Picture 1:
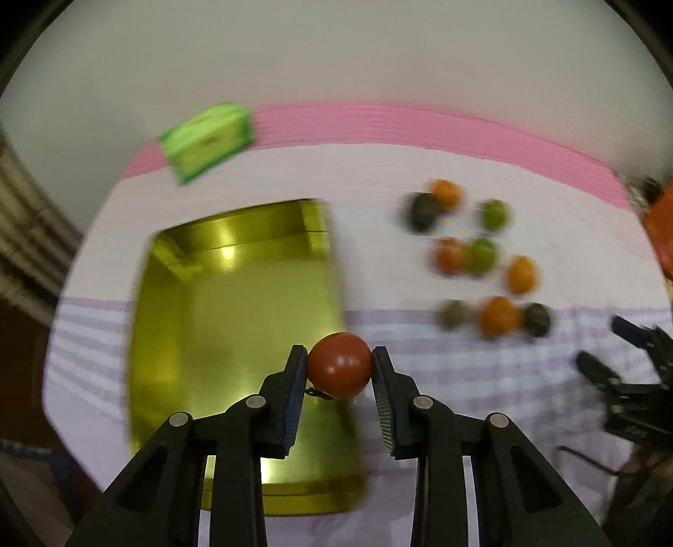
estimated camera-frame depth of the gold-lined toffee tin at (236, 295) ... 224 millimetres.
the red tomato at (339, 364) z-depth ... 105 millimetres.
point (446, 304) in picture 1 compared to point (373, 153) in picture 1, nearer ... Point (446, 304) in picture 1.
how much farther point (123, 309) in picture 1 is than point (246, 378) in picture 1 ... 29 millimetres.
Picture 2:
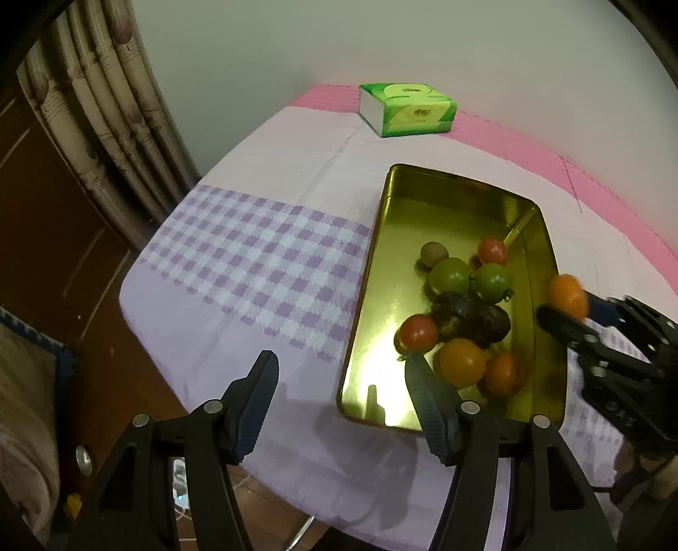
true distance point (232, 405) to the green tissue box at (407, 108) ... 394 millimetres.
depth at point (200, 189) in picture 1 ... 300 millimetres.
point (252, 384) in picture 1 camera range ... 189 millimetres.
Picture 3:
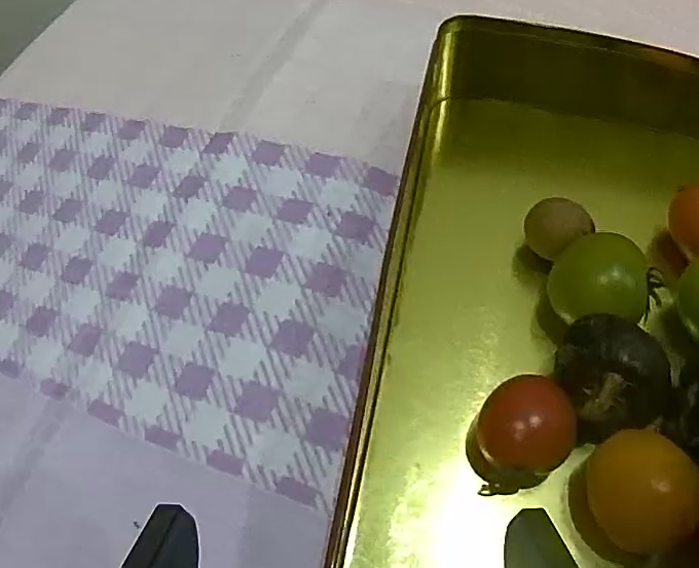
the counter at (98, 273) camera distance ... 243 millimetres.
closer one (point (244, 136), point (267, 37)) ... Point (244, 136).
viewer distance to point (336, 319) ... 223 millimetres.
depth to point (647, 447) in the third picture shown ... 165 millimetres.
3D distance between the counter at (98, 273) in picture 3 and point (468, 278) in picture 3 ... 146 millimetres.
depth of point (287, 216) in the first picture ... 226 millimetres.
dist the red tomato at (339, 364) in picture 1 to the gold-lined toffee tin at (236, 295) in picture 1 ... 154 millimetres.
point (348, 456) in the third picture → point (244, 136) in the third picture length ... 174 millimetres.
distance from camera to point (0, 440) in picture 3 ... 205 millimetres.
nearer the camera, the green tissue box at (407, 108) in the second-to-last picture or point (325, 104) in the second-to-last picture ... The green tissue box at (407, 108) in the second-to-last picture.
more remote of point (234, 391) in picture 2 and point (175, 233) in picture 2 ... Point (175, 233) in picture 2.
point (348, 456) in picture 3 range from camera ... 149 millimetres.
